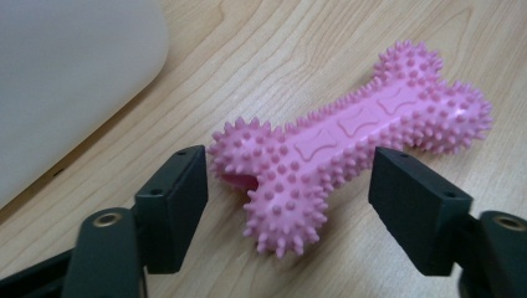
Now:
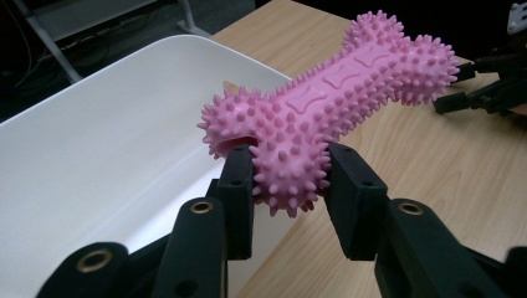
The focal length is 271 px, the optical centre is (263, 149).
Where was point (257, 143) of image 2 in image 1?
moved
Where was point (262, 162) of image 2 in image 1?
moved
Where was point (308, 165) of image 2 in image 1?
moved
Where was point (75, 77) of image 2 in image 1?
out of view
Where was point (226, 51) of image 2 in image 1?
out of view
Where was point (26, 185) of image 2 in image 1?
out of view
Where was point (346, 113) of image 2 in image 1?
moved
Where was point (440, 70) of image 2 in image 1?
moved
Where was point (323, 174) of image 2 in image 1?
on the gripper
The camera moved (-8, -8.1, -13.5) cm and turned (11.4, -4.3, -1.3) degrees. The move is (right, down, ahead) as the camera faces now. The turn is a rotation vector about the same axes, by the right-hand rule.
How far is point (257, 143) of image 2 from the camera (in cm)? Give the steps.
Match in image 1: it moved, so can't triangulate
Estimated depth ≈ 10.1 cm
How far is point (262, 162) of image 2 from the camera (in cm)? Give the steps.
Match in image 1: it moved, so can't triangulate
Estimated depth ≈ 9.2 cm
